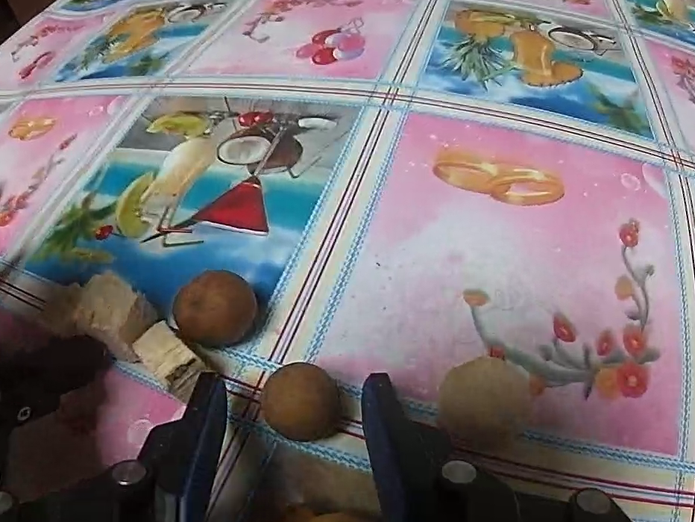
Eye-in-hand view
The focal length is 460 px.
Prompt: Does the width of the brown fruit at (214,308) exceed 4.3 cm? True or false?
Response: False.

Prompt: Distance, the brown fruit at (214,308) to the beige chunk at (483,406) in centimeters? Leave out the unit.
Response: 7.7

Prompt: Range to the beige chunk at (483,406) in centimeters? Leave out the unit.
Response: 10.4

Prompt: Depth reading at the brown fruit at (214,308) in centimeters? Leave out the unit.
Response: 12.8

